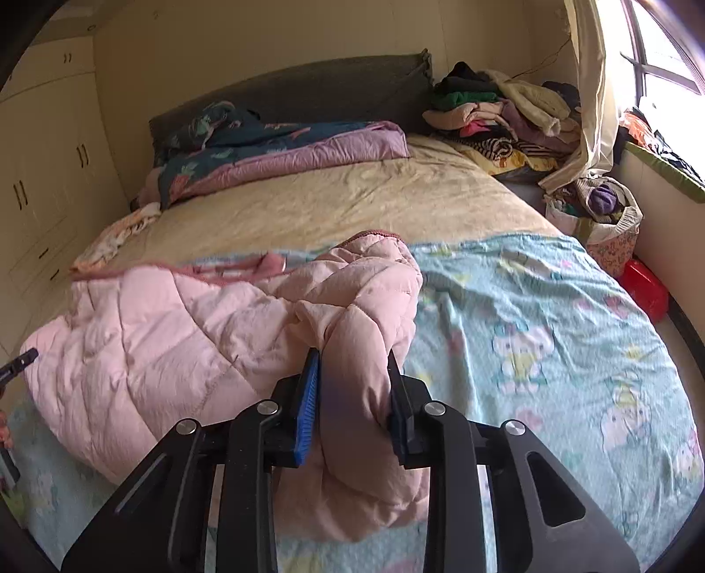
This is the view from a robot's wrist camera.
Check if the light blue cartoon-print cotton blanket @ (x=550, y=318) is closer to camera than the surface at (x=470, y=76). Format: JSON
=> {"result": true}
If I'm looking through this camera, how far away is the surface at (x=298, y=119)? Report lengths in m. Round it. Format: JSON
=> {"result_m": 1.48}
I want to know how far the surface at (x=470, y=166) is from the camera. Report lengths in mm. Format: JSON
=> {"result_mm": 792}
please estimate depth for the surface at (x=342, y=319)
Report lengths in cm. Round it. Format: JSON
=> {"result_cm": 11}
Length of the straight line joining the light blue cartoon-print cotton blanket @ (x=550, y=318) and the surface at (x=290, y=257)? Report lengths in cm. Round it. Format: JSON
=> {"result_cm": 41}
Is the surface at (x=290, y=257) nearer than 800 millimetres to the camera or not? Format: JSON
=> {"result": true}
